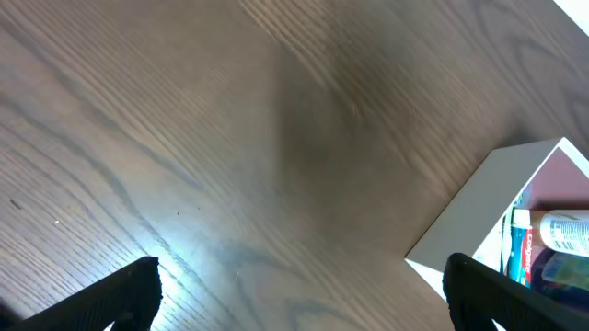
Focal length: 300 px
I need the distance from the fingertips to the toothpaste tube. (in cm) About 39.5 cm straight-line.
